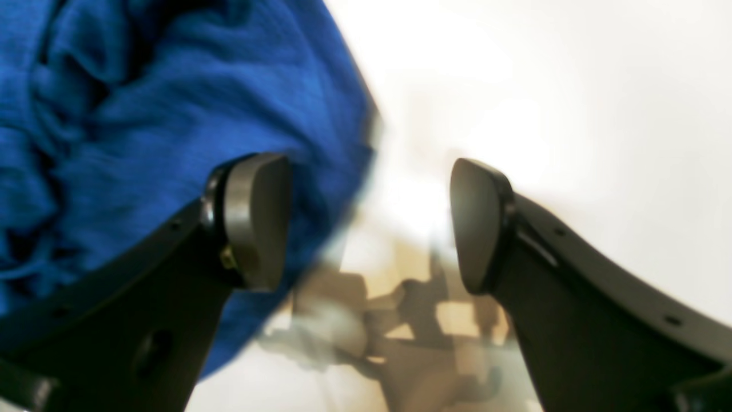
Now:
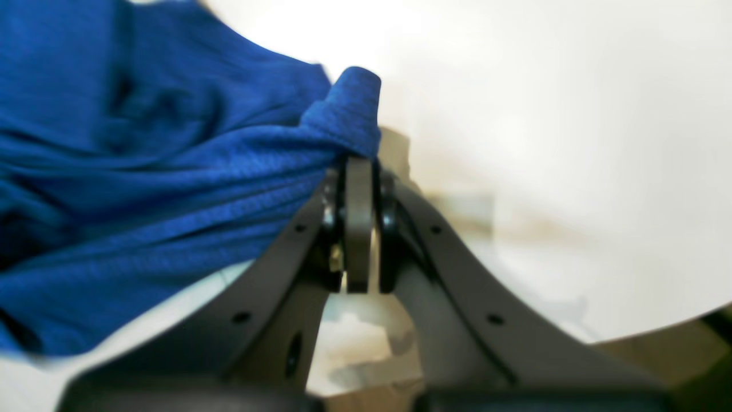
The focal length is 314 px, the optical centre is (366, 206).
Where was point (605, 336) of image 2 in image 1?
out of view
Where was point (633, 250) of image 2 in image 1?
out of view
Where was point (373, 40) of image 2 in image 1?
[537, 41]
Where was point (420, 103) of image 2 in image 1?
[604, 128]
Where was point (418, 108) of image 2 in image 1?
[601, 135]
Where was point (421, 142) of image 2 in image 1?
[603, 183]
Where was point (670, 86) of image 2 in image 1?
out of view
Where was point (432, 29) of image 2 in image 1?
[628, 23]
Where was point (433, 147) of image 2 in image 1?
[621, 191]
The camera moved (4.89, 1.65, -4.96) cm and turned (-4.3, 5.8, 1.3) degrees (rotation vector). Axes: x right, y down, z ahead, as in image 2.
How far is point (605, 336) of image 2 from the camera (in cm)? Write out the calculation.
Same point in image 1: out of view, so can't triangulate
Depth by eye: about 19.7 cm
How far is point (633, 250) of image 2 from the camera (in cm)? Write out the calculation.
Same point in image 1: out of view, so can't triangulate
Depth by eye: about 18.4 cm
